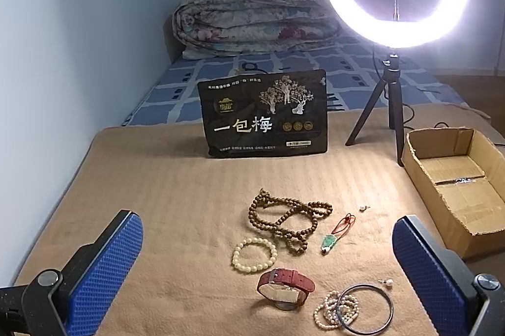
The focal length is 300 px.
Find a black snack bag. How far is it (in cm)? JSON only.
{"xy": [253, 115], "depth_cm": 57.8}
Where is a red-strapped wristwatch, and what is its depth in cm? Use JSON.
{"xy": [286, 288], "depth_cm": 31.2}
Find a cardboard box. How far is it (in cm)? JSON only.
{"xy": [483, 206], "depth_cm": 39.7}
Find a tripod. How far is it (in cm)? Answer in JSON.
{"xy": [390, 79], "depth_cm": 52.5}
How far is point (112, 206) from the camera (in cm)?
47.5
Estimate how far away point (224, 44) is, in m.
1.230
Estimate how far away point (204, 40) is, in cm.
120.6
